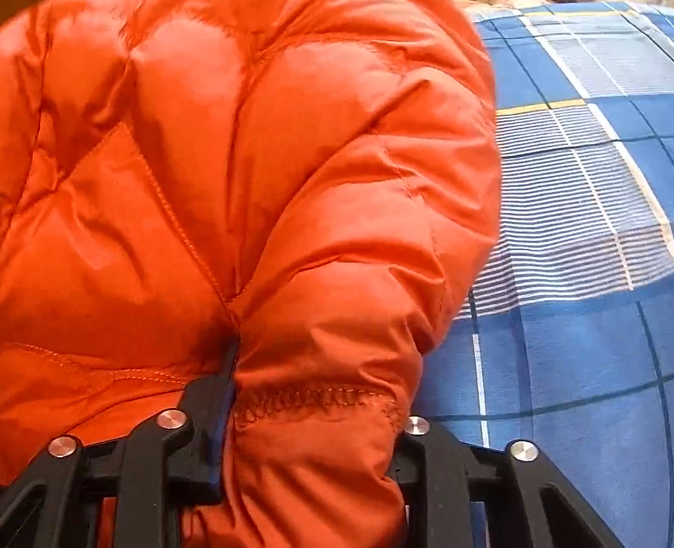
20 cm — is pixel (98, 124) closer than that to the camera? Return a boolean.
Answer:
True
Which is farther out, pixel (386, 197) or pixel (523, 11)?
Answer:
pixel (523, 11)
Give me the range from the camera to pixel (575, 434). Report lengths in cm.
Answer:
11.5
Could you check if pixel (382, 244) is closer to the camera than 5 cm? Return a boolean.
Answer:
False
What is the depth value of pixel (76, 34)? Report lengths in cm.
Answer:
9.9
